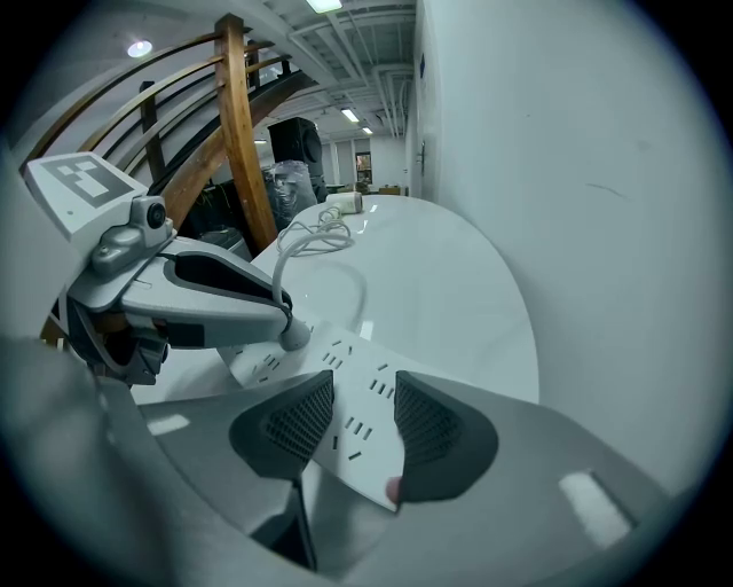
For this image, determine the depth of the plug at column 297, row 334.
[A] 22 centimeters
[B] 9 centimeters
[C] 14 centimeters
Answer: C
Depth estimate for the power strip at column 343, row 401, please.
[A] 6 centimeters
[B] 4 centimeters
[C] 10 centimeters
[D] 17 centimeters
Answer: C
Taking depth into account, what's the distance between the power strip at column 343, row 401 and the plug at column 297, row 334?
[A] 4 centimeters
[B] 7 centimeters
Answer: B
The spot at pixel column 432, row 311 is how far from the spot at pixel column 353, row 180?
[A] 582 centimeters
[B] 1008 centimeters
Answer: A
Now determine: the spot at pixel column 330, row 334 or the spot at pixel column 432, row 311, which is farther from the camera?
[A] the spot at pixel column 432, row 311
[B] the spot at pixel column 330, row 334
Answer: A
Pick the nearer of the spot at pixel column 422, row 378 and the spot at pixel column 329, row 157.
[A] the spot at pixel column 329, row 157
[B] the spot at pixel column 422, row 378
Answer: B
Need depth of the spot at pixel column 353, row 180 from the camera.
[A] 71 centimeters
[B] 487 centimeters
[C] 257 centimeters
[D] 136 centimeters
Answer: B
